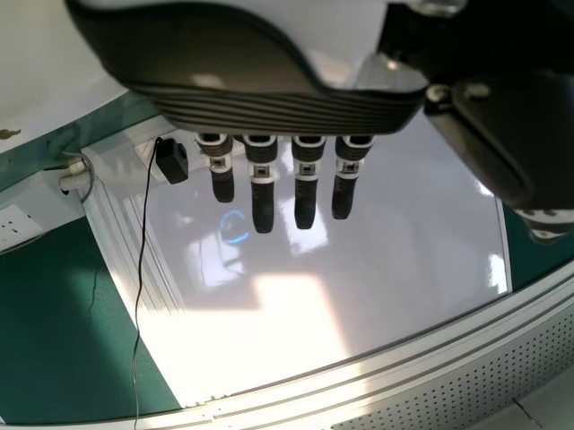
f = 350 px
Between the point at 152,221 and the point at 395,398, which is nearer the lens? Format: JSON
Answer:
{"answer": "point at 152,221"}
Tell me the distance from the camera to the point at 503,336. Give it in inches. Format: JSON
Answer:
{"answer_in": 26.3}
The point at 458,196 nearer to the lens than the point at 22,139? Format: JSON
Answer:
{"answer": false}
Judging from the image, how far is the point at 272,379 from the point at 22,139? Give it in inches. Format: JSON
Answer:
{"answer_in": 23.4}
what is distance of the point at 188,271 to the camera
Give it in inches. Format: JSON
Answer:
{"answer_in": 22.7}
